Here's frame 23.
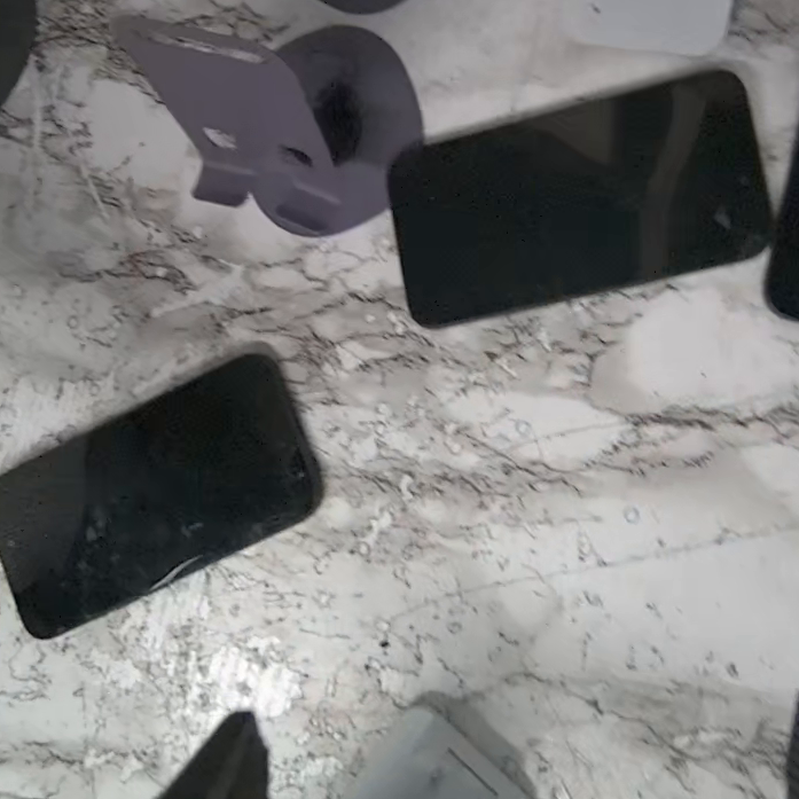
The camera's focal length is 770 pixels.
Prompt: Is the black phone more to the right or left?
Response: left

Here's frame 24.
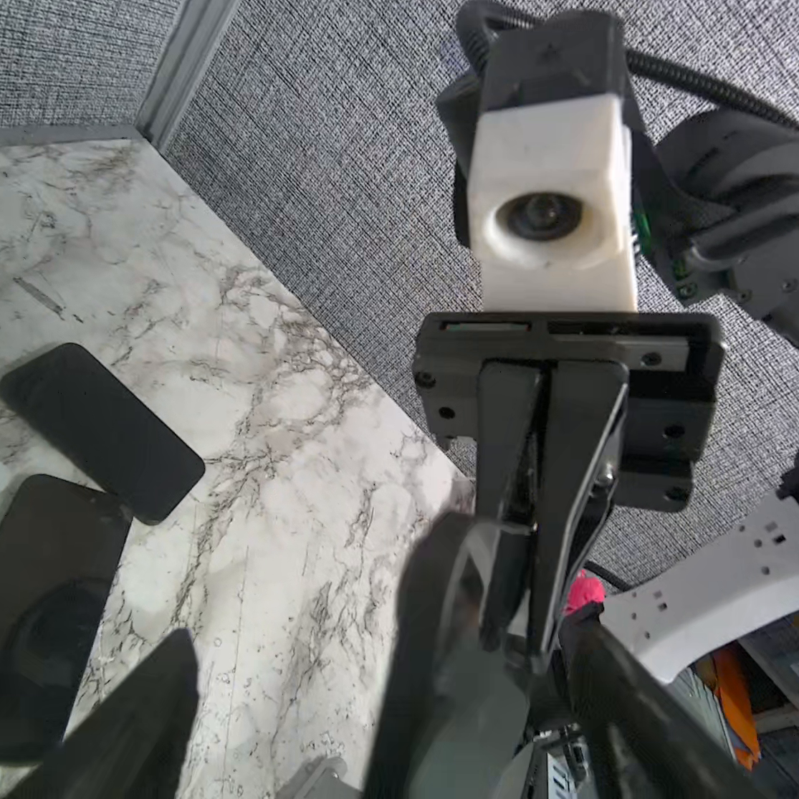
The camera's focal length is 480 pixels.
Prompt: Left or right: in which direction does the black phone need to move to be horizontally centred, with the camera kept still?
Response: right

